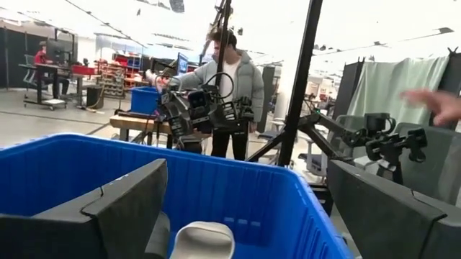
* **the bin at (252,196) along-axis offset from the jaw tips:** 13.8 in
* **fingers-to-bin at (252,196) vertical offset, gripper frame:** down 10.4 in
